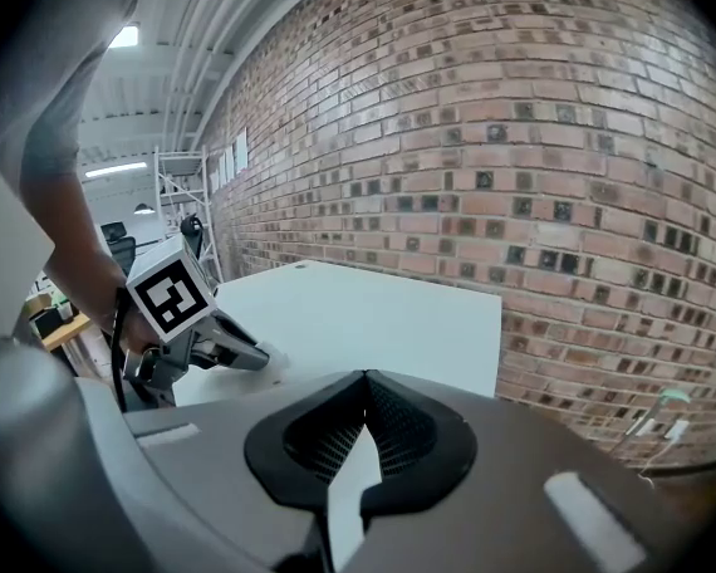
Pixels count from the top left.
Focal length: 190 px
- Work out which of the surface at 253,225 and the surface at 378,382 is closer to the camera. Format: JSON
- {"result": "surface at 378,382"}
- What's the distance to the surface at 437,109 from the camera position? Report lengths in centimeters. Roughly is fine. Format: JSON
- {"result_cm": 37}
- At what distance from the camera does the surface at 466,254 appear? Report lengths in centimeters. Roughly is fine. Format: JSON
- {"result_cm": 46}
